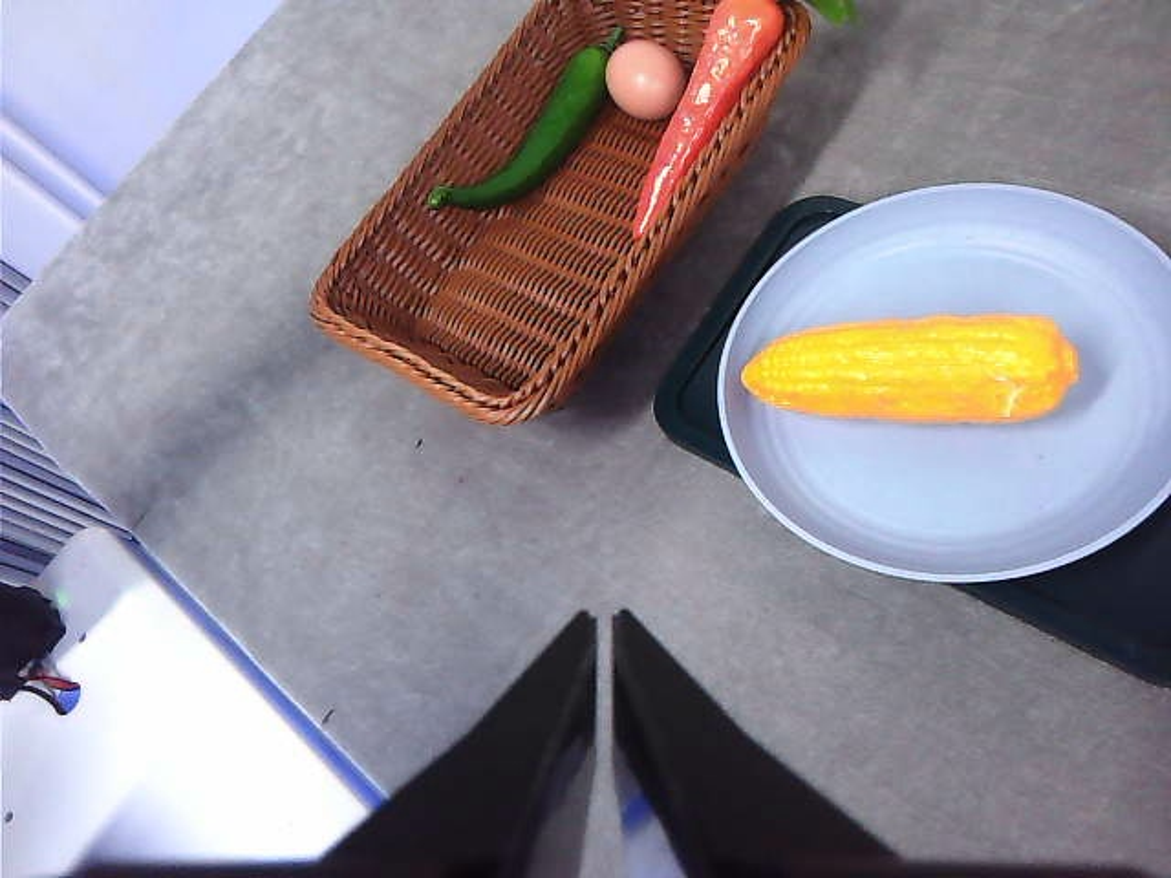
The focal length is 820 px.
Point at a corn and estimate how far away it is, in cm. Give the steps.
Position in the image: (990, 366)
Edges: (909, 321), (909, 419)
Size in pixels = 419 - 321 = 98 px
True size ≈ 4.2 cm
Depth = focal length * true size / size in pixels = 820 * 4.2 / 98 = 35.1 cm
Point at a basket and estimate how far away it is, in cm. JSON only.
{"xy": [489, 306], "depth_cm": 50.8}
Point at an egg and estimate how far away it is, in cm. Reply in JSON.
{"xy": [644, 72], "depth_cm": 49.1}
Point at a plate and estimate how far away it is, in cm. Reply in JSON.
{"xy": [917, 502], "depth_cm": 36.2}
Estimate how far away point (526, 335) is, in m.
0.487
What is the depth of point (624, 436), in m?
0.440
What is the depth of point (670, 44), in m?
0.516
